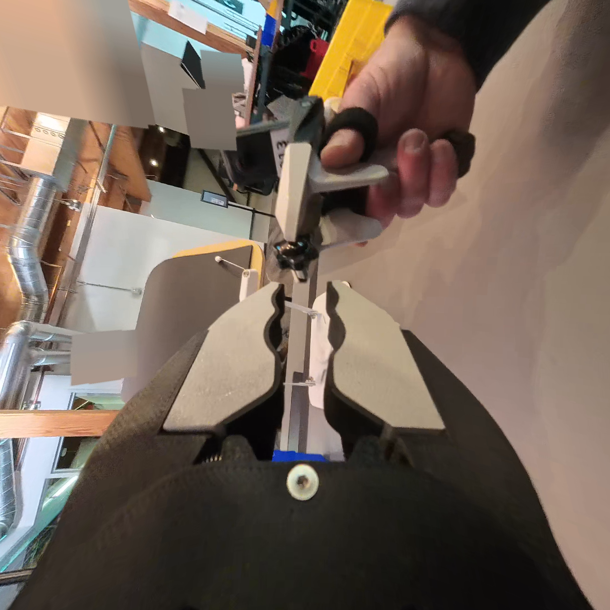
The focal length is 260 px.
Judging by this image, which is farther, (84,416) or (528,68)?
(84,416)

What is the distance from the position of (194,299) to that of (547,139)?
481mm

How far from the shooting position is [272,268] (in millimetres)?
4655

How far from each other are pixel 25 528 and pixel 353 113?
191.88 inches

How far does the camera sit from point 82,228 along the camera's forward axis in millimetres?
3949

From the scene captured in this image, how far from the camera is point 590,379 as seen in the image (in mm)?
156

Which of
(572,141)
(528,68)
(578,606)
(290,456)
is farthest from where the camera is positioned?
(290,456)

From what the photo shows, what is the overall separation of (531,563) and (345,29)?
564mm

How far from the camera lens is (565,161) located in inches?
7.20

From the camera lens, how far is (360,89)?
0.531 feet

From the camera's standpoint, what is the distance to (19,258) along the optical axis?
254.8cm

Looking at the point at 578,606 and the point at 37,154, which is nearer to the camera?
the point at 578,606

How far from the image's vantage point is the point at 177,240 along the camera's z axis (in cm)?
461.4

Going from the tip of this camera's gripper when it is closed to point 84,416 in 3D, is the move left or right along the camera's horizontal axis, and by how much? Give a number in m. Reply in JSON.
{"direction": "left", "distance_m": 1.893}

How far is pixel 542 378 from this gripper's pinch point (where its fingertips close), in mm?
180

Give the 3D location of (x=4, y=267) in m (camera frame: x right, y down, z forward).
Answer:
(-3.698, -0.460, 3.151)

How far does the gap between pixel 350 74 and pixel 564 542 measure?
1.986ft

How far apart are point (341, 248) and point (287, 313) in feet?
4.981

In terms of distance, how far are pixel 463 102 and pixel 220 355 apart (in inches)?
9.16

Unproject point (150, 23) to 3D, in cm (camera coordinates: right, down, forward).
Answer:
(-301.8, -547.6, 498.8)

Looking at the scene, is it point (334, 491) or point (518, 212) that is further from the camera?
point (518, 212)

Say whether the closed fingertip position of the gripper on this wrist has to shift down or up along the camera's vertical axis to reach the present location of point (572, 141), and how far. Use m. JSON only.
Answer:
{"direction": "up", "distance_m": 0.105}

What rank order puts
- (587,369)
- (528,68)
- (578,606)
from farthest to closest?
1. (528,68)
2. (587,369)
3. (578,606)

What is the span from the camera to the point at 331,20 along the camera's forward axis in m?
3.104

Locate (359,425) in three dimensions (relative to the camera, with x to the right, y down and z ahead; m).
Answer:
(0.014, 0.031, 0.067)

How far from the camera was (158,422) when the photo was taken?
6.3 cm

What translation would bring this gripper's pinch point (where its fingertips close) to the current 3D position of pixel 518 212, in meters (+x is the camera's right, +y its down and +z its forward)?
(0.174, -0.065, 0.066)
